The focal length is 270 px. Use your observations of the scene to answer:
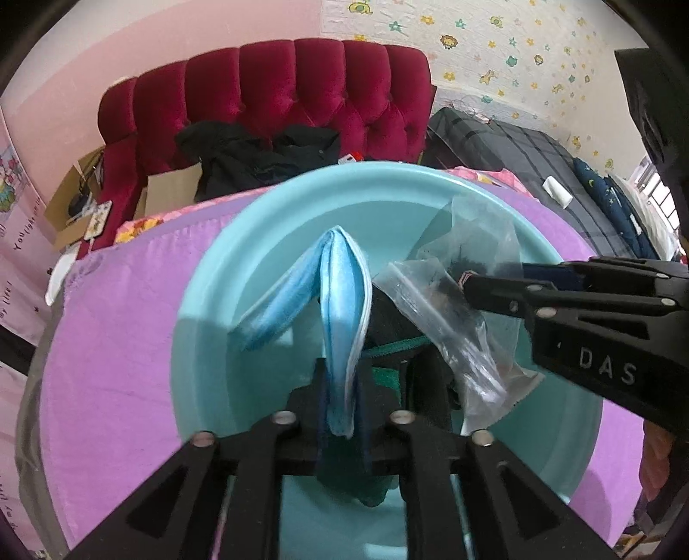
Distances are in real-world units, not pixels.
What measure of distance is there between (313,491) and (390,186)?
0.212 metres

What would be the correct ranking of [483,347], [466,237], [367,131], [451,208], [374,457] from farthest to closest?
[367,131]
[451,208]
[466,237]
[483,347]
[374,457]

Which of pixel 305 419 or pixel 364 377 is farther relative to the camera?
pixel 364 377

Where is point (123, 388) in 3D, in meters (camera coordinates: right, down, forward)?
(-0.186, 0.078, 0.162)

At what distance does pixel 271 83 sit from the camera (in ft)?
2.045

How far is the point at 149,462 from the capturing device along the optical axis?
0.457 feet

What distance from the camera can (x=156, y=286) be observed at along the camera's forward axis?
212 millimetres

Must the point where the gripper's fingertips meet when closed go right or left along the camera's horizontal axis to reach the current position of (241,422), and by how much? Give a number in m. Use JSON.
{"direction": "left", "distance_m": 0.049}

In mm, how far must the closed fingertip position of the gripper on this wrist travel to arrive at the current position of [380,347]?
25

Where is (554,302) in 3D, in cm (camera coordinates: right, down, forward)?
(8.2, 0.2, 7.7)

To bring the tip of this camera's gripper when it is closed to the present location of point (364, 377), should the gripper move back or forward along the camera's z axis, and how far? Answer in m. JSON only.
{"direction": "back", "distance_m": 0.029}

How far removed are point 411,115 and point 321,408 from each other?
1096mm

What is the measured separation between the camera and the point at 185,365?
0.101 m

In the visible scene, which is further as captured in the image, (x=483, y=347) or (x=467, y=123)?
(x=467, y=123)

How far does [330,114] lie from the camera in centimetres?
75.7

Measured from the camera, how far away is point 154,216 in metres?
0.307

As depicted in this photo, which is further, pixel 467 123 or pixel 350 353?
pixel 467 123

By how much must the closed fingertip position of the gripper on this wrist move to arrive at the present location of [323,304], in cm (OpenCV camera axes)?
(-0.7, -3.2, -1.8)

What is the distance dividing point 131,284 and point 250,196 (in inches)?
6.72

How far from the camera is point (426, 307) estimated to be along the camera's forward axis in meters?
0.126

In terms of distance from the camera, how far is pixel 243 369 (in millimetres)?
137

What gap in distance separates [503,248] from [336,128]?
88.3 cm

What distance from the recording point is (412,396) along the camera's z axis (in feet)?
0.449

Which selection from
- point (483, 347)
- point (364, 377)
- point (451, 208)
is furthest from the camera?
point (451, 208)

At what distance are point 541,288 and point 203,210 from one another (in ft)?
1.023

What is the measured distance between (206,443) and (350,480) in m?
0.093

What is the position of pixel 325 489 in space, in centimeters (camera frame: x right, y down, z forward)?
(-0.8, 11.4, 12.8)
